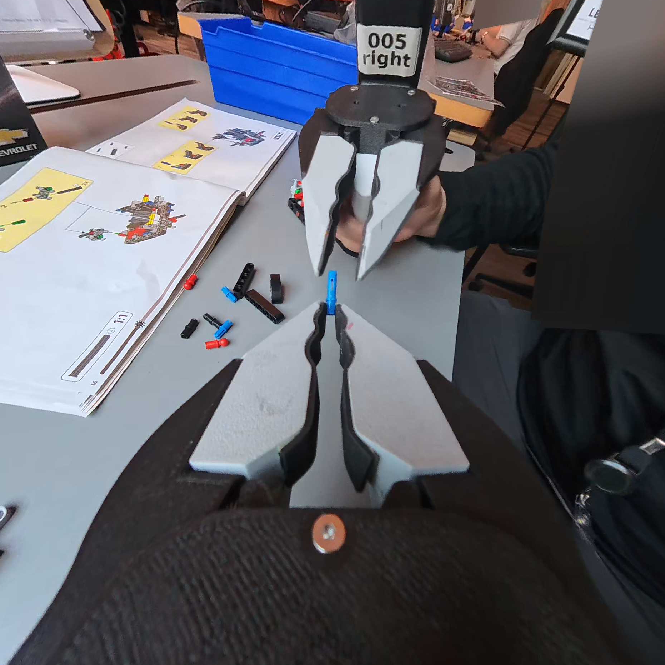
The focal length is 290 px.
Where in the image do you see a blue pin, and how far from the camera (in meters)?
(331, 291), 0.150 meters

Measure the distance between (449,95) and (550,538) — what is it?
80.7 centimetres

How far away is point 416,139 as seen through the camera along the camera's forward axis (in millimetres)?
182

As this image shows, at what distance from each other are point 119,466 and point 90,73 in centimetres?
71.4

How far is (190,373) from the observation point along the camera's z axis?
187 mm

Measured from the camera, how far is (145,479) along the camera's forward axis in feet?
0.201

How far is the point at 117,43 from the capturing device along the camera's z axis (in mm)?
1746

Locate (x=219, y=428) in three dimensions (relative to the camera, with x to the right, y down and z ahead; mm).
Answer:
(-29, 24, 72)

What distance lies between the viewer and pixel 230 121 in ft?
1.524

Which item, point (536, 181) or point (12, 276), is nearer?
point (12, 276)

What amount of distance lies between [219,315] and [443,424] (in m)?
0.191

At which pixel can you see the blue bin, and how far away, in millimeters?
(278,67), 472 millimeters

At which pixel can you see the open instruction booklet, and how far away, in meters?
(100, 286), 0.212 meters

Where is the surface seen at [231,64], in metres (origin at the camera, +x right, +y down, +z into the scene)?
(-0.169, -0.449, 0.482)

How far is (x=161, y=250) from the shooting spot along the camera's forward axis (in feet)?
0.794

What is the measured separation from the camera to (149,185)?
0.294 meters

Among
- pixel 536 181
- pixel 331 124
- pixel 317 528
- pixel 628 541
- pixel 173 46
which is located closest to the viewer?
pixel 317 528

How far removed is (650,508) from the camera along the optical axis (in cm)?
22.0

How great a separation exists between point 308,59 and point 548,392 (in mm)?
585

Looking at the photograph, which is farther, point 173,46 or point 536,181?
point 173,46

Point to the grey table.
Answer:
(397, 312)
